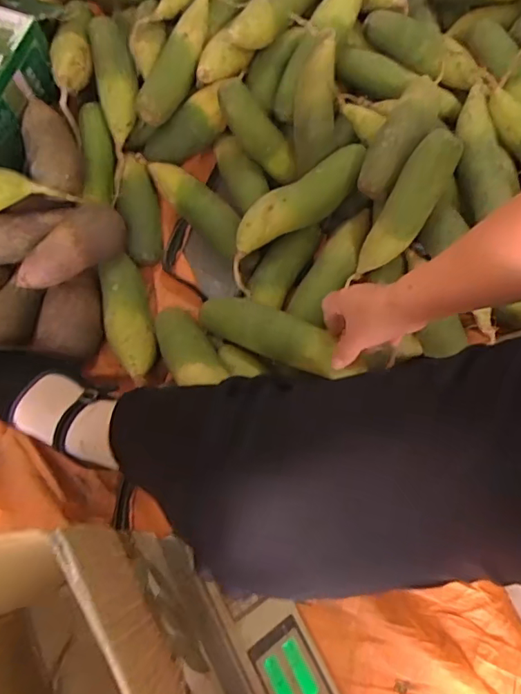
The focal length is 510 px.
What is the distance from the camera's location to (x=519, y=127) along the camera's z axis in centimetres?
67.0

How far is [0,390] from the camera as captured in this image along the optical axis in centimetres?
59.5

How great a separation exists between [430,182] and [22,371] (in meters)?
0.524

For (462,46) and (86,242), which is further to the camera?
(462,46)

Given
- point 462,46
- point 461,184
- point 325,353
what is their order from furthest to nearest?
point 462,46 → point 461,184 → point 325,353

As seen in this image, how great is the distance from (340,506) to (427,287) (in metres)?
0.234

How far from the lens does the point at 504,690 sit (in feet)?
1.757

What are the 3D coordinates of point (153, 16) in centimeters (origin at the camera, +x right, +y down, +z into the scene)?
(-15.4, -47.6, 73.3)

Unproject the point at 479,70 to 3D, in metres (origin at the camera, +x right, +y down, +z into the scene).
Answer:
(0.302, -0.380, 0.698)

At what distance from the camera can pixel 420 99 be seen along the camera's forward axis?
2.077ft

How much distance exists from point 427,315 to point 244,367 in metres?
0.247

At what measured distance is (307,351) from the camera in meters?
0.577

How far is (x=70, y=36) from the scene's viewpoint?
718 millimetres

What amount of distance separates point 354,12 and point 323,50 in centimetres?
13.2

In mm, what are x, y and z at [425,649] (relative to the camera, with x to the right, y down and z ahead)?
(175, 321, 551)

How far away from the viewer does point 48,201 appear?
68.6 cm

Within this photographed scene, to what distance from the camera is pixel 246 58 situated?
2.347 feet

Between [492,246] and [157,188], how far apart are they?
1.669ft

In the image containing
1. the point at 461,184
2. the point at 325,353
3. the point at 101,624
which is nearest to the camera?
the point at 101,624

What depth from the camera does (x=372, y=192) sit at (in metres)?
0.651

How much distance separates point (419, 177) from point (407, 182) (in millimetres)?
14

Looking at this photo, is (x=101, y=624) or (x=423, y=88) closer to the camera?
(x=101, y=624)

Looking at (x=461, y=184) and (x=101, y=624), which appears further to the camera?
(x=461, y=184)
